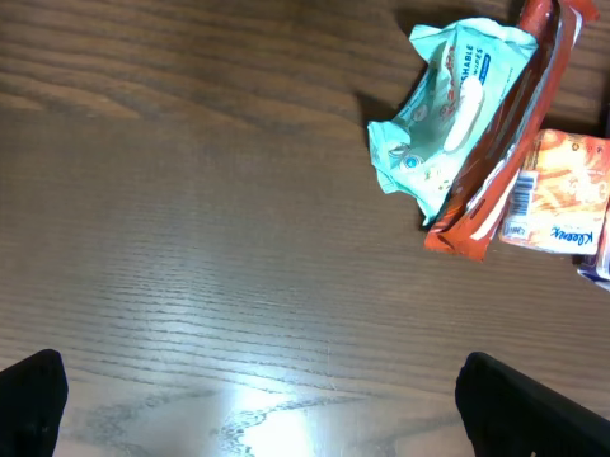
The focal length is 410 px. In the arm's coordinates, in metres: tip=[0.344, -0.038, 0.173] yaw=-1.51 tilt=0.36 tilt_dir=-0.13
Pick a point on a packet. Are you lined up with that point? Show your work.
Packet: at (562, 191)
Going straight down, the gripper lands at: (237, 252)
Error right in the picture ≈ 0.199 m
Error up in the picture ≈ 0.042 m
Picture right, in the arm's axes = (cos(yaw), sin(yaw)) = (cos(-1.51), sin(-1.51)) = (0.061, -0.998)
Picture up, in the arm's axes = (-sin(yaw), cos(yaw)) = (0.998, 0.061)
Move = error right × picture right + error up × picture up = 0.199 × (0.061, -0.998) + 0.042 × (0.998, 0.061) = (0.054, -0.196) m
Goal = tip + move = (0.344, -0.038) + (0.054, -0.196) = (0.398, -0.234) m
Length of the move = √(0.054² + (-0.196)²) = 0.203 m
Lined up (within 0.02 m)? 0.203 ≥ 0.02, so no
